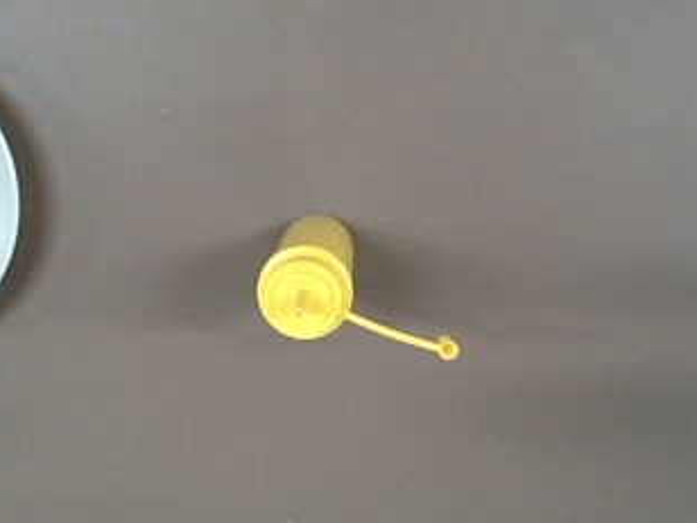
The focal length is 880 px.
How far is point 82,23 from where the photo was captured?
54.8cm

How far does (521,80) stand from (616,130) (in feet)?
0.22

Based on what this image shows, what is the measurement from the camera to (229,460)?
60.2cm

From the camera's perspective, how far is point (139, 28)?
54.8 centimetres

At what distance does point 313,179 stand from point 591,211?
17.9 cm

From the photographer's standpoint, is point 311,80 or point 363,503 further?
point 363,503

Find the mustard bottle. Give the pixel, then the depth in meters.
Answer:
[306, 281], 0.425 meters

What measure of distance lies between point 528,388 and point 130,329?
0.27m

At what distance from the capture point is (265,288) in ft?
1.43

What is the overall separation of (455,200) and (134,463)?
28.3 centimetres

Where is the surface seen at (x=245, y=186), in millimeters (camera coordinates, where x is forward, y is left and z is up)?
(566, 67, 49)

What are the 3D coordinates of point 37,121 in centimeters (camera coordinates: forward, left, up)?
(56.0, 20.3, 9.2)

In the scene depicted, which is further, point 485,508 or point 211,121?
point 485,508

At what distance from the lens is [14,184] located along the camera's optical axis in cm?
54.5

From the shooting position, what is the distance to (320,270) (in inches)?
16.83

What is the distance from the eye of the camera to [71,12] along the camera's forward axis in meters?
0.55

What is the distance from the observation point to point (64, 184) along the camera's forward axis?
22.34 inches
